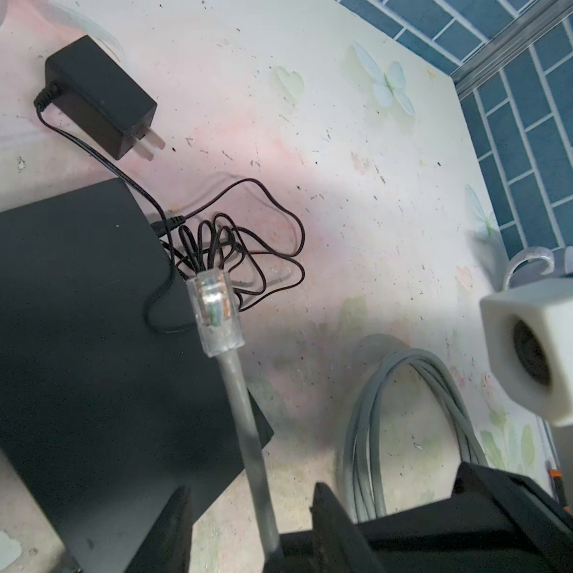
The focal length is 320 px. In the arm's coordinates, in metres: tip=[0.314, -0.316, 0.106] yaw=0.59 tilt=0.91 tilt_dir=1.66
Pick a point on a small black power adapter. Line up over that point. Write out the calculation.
Small black power adapter: at (97, 94)
Where the gripper would land: (247, 498)
Gap right in the image ~ -0.053 m
Gap up in the image ~ 0.183 m
Image right, in the arm's axes = (cos(yaw), sin(yaw)) = (cos(0.59), sin(0.59)) = (0.831, 0.556)
Image up, in the arm's axes = (-sin(yaw), cos(yaw)) = (-0.556, 0.831)
Move = gap right * image right + gap up * image up = -0.053 * (0.831, 0.556) + 0.183 * (-0.556, 0.831) = (-0.146, 0.123) m
New position = tip + move = (0.314, -0.316) + (-0.146, 0.123) = (0.168, -0.193) m
Distance to move = sqrt((-0.146)**2 + 0.123**2) = 0.191 m
Already lined up (within 0.02 m)? 0.191 >= 0.02, so no
